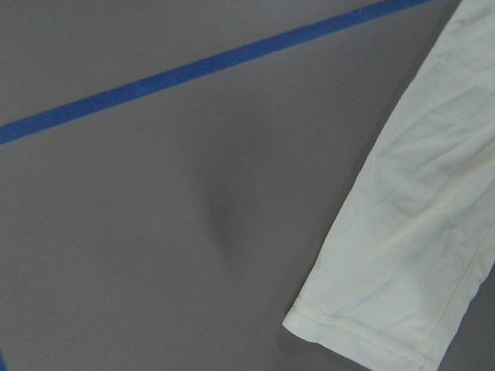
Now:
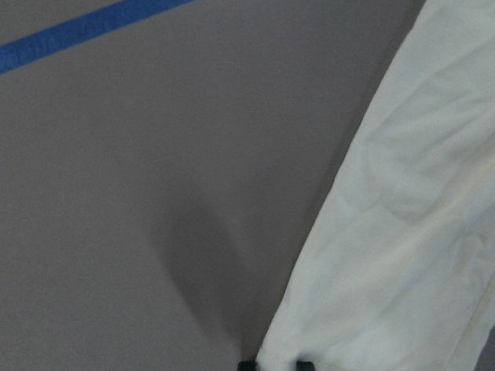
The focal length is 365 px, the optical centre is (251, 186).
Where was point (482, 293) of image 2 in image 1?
[464, 273]
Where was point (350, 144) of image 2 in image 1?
[367, 157]
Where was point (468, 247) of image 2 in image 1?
[453, 238]
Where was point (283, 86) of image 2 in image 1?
[321, 114]
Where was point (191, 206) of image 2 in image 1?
[254, 193]
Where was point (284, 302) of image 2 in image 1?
[316, 266]
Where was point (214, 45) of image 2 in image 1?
[275, 84]
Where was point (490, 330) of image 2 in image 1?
[470, 301]
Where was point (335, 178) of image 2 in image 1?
[355, 180]
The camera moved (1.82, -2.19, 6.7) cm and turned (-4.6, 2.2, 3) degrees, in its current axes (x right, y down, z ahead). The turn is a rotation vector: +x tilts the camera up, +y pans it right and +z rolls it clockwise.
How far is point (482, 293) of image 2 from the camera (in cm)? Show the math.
Same point in image 1: (464, 273)
Lens distortion: small
With the camera's turn undone = (464, 273) rotated by (4.6, -2.2, -3) degrees = (446, 231)
Shift in y = 231 - 293 = -62 px
Pixels from centre = 231 - 186 = 45 px
Depth = (focal length × move down - pixels from centre × move ahead) / shift = (365 × (-2.19) - 45 × 6.7) / (-62) = (-799.35 - 301.5) / (-62) = -1100.85 / (-62) = 17.8 cm
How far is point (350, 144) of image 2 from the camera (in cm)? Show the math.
Same point in image 1: (367, 157)
Lens distortion: small
With the camera's turn undone = (367, 157) rotated by (4.6, -2.2, -3) degrees = (350, 122)
Shift in y = 122 - 144 = -22 px
Pixels from centre = 122 - 186 = -64 px
Depth = (focal length × move down - pixels from centre × move ahead) / shift = (365 × (-2.19) - (-64) × 6.7) / (-22) = (-799.35 - (-428.8)) / (-22) = -370.55 / (-22) = 16.8 cm
